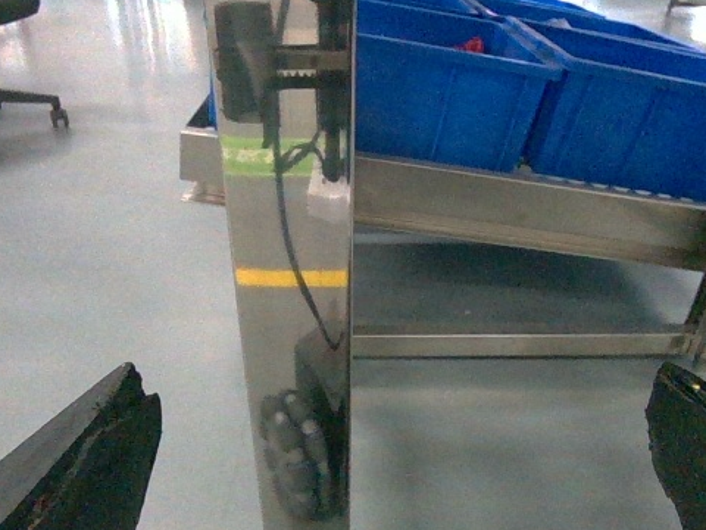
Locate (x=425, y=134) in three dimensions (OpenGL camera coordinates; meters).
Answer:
(0.102, 0.186, -0.840)

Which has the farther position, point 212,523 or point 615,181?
point 615,181

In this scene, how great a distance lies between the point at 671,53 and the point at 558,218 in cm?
49.4

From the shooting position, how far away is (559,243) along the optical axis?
0.90 meters

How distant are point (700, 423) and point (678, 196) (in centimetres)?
96.0

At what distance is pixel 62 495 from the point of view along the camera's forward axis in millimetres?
72

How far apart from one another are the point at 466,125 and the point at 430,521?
20.74 inches

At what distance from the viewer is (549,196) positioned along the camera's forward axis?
85.5 cm

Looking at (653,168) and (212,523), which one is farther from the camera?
(653,168)

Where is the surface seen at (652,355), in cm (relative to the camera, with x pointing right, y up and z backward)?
(50.4, -15.3, -100.4)

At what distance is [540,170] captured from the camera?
0.89 meters

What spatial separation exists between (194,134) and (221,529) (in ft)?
1.64

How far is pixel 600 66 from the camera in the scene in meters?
0.79

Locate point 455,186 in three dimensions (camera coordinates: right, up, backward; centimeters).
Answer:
(14.3, 11.2, -84.1)

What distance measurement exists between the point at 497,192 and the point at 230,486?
53.9 cm

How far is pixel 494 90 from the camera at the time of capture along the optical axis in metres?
0.81

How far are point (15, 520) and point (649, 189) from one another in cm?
99.1

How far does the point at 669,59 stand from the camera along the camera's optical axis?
43.61 inches

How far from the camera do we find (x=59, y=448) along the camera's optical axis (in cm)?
7.6

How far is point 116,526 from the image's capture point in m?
0.09
